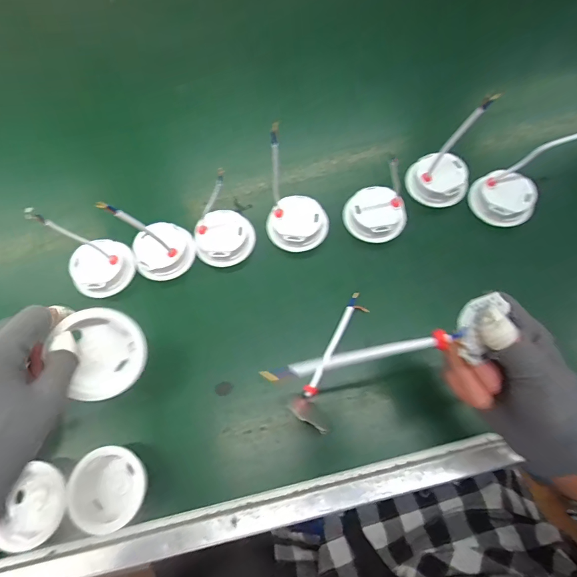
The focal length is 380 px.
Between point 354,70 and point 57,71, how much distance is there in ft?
1.50

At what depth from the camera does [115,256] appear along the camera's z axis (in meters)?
0.44

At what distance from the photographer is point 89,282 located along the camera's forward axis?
43.6cm

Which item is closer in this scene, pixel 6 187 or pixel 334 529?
pixel 334 529

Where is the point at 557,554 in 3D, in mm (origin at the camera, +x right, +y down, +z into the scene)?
(302, 298, 422)

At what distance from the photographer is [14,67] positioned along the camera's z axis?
0.57 metres

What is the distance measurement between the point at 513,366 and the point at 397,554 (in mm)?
358

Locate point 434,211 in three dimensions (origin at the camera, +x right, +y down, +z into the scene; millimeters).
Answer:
(187, -99, 484)

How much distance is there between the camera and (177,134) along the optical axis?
0.59m

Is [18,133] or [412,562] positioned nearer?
[412,562]

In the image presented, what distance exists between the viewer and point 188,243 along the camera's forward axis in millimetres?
455

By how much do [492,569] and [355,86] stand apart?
630 millimetres

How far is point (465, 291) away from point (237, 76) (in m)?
0.46

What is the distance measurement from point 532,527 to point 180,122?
0.73 metres

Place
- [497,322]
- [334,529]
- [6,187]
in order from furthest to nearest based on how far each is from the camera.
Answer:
[6,187] → [334,529] → [497,322]

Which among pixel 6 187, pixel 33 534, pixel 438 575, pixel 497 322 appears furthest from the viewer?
pixel 6 187

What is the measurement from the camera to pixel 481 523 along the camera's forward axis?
45.2cm

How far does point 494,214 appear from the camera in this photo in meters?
0.46

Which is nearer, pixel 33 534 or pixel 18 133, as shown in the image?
pixel 33 534

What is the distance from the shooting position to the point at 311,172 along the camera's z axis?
1.659 feet

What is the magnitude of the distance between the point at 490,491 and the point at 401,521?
0.12 meters

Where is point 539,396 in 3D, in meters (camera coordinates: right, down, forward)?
(0.167, 0.072, 0.250)

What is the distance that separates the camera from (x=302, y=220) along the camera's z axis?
453mm
